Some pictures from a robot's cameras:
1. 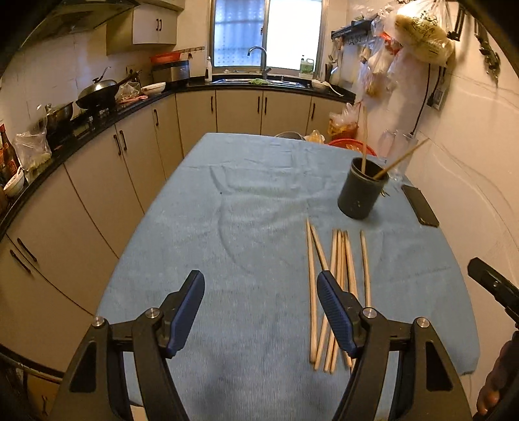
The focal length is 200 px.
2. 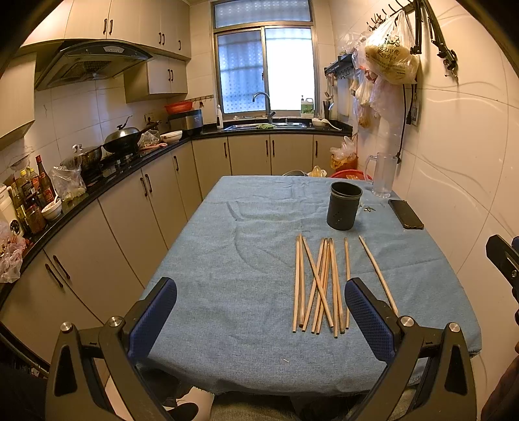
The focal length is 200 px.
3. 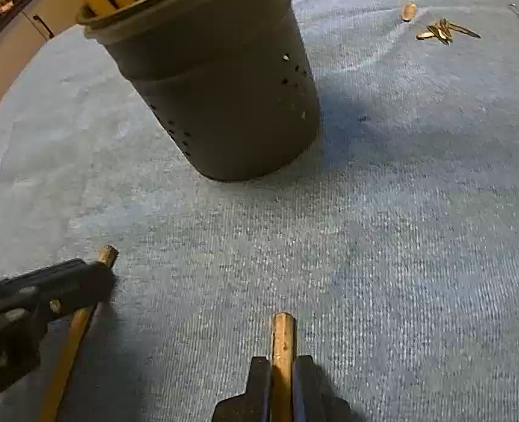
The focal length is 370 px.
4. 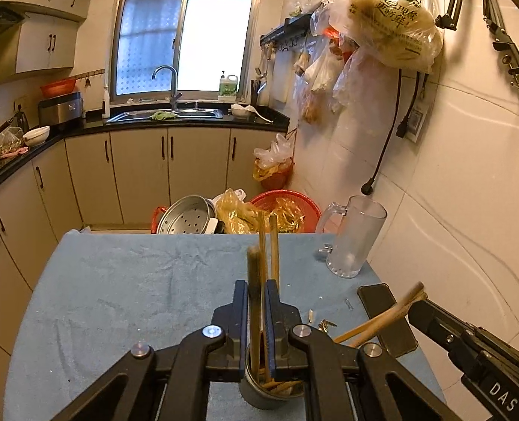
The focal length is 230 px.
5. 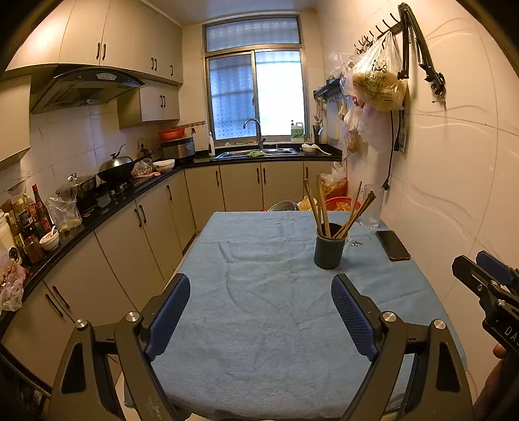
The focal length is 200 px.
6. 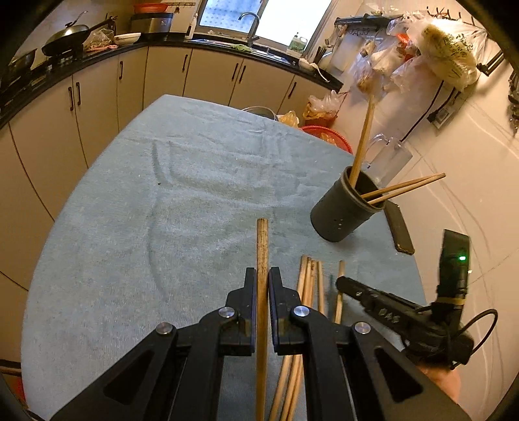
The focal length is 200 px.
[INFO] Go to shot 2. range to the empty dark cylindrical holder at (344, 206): 436 mm
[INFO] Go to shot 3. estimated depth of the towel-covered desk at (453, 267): 122 mm
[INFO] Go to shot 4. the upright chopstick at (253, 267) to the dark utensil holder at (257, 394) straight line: 165 mm
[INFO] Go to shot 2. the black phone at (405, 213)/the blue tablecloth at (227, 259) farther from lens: the black phone
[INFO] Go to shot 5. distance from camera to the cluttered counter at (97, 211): 851 mm
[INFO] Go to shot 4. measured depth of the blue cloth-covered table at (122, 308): 290 mm
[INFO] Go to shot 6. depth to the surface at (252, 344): 66 mm
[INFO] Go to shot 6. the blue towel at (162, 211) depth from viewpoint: 234 mm
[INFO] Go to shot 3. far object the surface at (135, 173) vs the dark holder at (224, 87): the surface at (135, 173)
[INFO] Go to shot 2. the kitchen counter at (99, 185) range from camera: 770 mm
